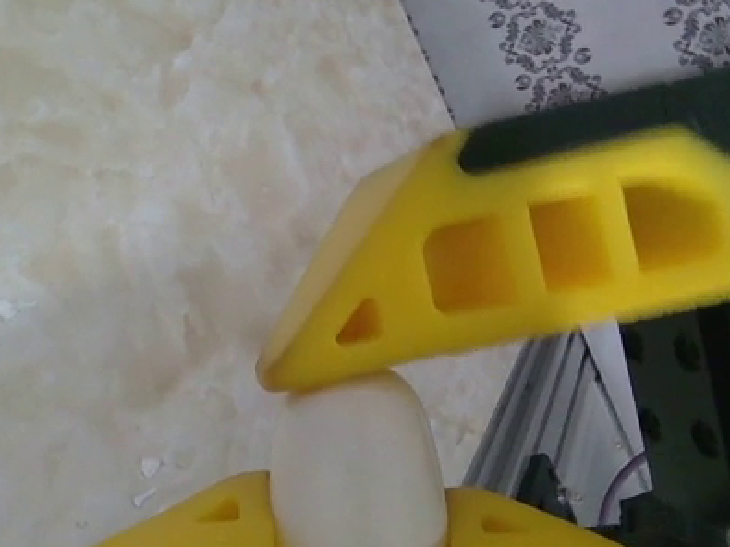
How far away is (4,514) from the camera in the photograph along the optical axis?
0.206 m

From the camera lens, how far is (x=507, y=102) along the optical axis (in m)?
0.662

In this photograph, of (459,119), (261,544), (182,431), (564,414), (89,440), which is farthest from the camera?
(459,119)

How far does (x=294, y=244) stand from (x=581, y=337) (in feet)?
1.463

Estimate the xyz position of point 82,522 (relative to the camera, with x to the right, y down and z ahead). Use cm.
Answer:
(-8.8, 7.7, 22.5)

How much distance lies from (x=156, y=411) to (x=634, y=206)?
0.212 metres

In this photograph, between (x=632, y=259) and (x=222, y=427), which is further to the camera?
(x=222, y=427)

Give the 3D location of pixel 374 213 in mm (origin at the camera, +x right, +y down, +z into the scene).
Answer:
(1, -7, 87)

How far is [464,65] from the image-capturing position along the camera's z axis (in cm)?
66.4

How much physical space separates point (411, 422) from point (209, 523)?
0.025m

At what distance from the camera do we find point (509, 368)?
1.781 feet

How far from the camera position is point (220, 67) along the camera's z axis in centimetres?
35.2

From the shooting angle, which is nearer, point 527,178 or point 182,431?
point 527,178

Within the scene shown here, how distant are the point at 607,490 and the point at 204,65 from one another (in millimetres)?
519

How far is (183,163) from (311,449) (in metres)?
0.249

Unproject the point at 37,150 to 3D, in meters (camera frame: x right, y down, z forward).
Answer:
(-0.113, -0.043, 0.249)

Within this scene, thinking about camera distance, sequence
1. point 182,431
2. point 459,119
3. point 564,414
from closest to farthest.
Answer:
point 182,431 < point 564,414 < point 459,119

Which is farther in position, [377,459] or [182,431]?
[182,431]

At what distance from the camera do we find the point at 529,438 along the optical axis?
1.780ft

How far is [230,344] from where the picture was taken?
302 mm

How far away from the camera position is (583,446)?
0.635 metres

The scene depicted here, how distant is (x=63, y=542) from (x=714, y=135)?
212mm

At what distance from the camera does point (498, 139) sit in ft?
0.276
